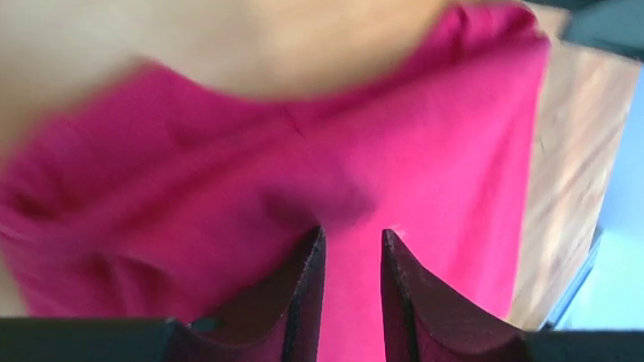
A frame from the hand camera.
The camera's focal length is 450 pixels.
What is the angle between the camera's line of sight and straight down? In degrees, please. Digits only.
50
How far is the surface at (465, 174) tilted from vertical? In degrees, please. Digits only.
88
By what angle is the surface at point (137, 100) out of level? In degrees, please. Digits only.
21
